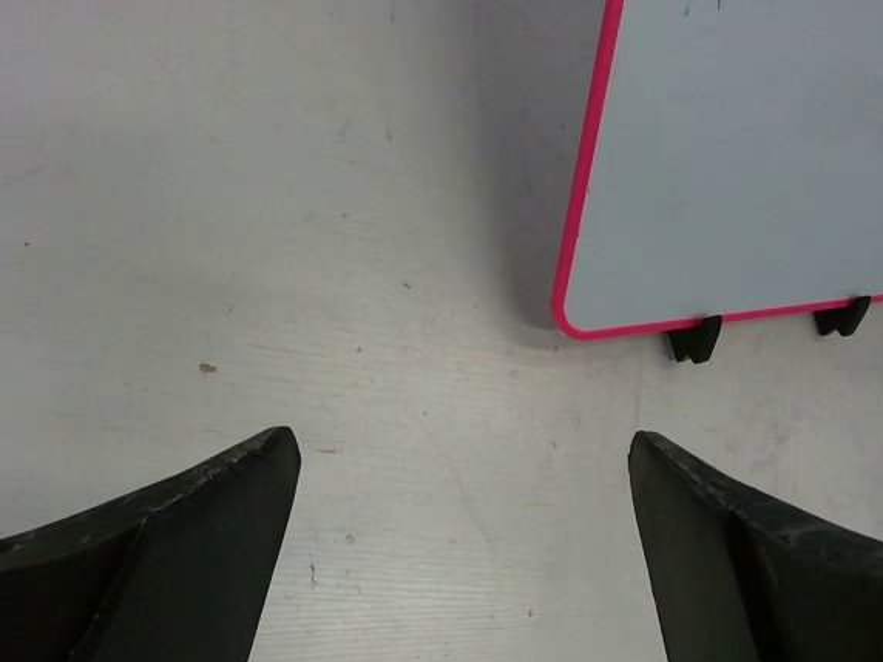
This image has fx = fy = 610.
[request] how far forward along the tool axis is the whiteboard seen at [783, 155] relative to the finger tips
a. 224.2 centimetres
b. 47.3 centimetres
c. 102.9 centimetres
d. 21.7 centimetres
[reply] d.
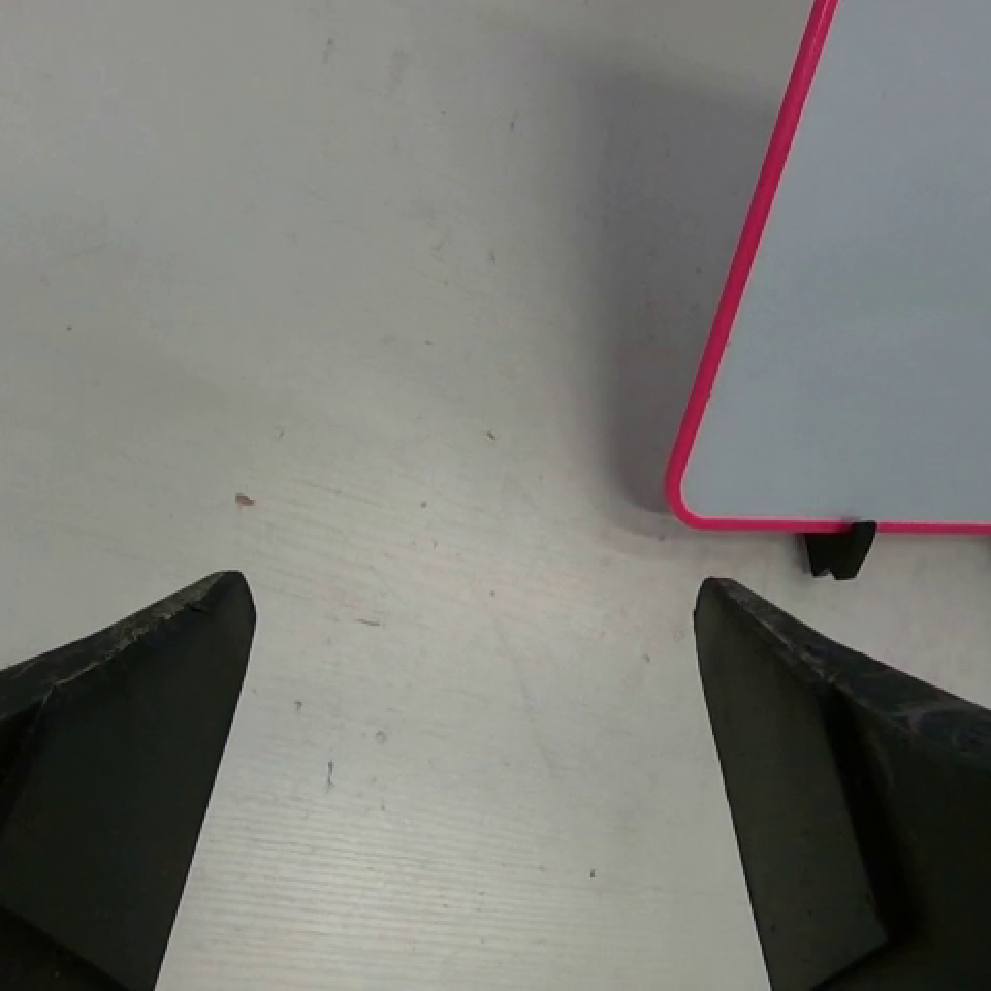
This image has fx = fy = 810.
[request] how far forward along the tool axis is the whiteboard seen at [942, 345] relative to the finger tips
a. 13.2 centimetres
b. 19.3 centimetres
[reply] b.
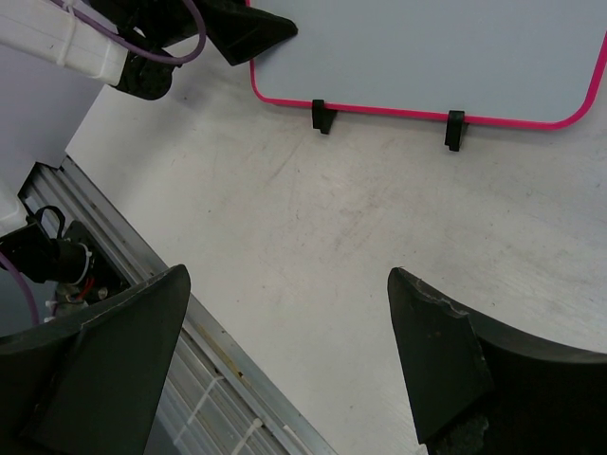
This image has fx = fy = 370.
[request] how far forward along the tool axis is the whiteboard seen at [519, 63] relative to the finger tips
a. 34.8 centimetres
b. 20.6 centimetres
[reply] b.
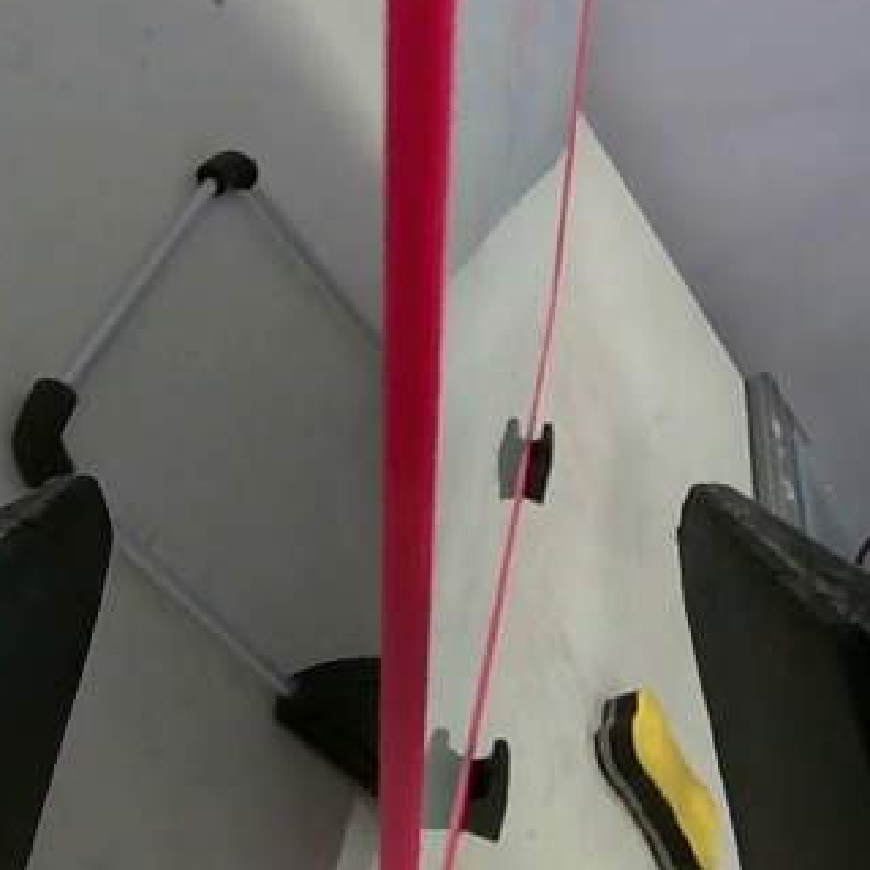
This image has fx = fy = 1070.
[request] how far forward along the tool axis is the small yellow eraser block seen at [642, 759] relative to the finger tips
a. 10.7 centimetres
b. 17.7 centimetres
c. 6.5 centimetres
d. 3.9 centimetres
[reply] c.
